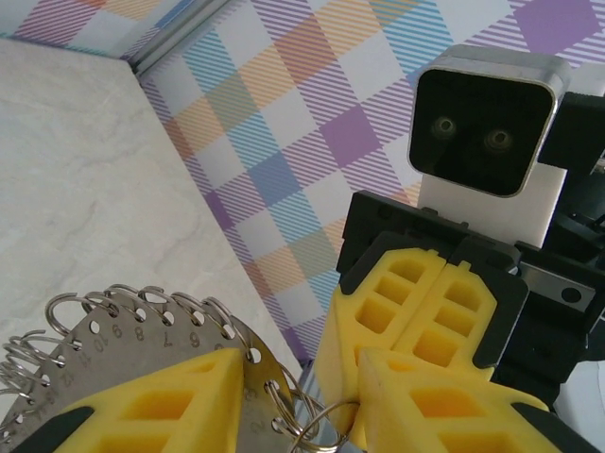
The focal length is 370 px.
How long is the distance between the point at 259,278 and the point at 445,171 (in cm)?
71.9

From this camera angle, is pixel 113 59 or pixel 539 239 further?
pixel 113 59

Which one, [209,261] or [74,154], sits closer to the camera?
[74,154]

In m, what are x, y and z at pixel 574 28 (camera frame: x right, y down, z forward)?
(0.411, -0.296, 0.546)

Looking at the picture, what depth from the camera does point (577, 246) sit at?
204 millimetres

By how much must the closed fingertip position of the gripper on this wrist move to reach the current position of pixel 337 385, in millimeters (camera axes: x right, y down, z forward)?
(10, 9, 10)

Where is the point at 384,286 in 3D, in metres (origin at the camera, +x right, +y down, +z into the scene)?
(0.029, 0.020, 0.124)

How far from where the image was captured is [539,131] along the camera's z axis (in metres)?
0.113

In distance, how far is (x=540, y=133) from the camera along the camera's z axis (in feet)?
0.371

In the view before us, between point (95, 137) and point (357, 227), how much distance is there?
528 millimetres

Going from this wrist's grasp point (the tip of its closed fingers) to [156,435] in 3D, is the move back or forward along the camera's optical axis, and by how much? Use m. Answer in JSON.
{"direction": "back", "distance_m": 0.035}

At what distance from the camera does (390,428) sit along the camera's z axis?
0.064 meters

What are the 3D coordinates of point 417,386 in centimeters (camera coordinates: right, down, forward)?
(2.3, 3.1, 7.1)

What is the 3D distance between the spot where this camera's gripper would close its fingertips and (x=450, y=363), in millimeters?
42

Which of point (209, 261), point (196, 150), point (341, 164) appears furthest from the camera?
point (196, 150)

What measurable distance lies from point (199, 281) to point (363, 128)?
39.8 centimetres

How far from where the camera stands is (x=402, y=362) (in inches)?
3.17

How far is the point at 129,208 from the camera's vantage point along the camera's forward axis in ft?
1.814

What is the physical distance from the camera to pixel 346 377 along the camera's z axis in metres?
0.099

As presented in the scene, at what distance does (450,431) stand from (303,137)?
0.690 metres

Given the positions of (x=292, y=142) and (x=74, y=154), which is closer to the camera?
(x=74, y=154)

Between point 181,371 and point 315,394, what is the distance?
0.754 m

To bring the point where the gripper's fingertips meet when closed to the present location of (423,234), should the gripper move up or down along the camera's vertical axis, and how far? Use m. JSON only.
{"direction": "up", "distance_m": 0.032}

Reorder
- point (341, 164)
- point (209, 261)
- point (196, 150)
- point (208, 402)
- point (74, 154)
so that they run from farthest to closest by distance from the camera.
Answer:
point (196, 150) → point (341, 164) → point (209, 261) → point (74, 154) → point (208, 402)

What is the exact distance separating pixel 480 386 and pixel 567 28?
68.7 cm

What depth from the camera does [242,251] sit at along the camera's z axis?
0.825 meters

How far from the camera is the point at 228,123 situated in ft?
2.472
